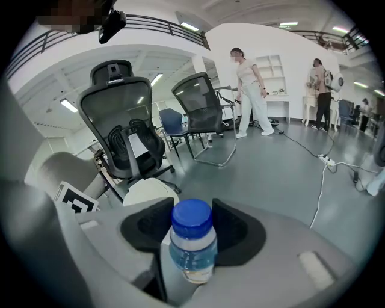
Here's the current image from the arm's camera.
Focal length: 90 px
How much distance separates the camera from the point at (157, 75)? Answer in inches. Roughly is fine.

97 in

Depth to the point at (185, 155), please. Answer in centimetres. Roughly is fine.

155 cm

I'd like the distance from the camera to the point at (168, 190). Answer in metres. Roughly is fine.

0.37 m

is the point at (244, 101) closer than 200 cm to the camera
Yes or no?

yes

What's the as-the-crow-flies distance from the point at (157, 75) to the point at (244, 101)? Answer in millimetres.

3049 mm

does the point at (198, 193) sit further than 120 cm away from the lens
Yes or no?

no

